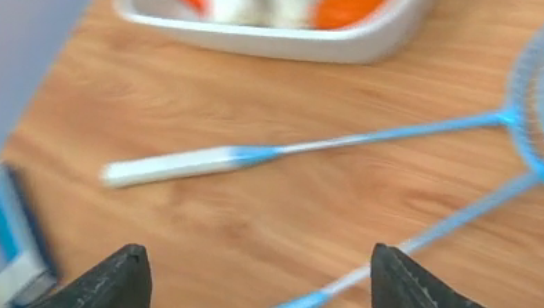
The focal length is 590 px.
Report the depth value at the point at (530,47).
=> 20.0 inches
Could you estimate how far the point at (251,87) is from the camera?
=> 25.1 inches
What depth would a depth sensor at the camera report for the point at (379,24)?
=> 19.5 inches
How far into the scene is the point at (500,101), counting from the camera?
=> 19.7 inches
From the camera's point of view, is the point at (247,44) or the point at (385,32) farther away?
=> the point at (247,44)
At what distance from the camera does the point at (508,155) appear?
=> 18.9 inches
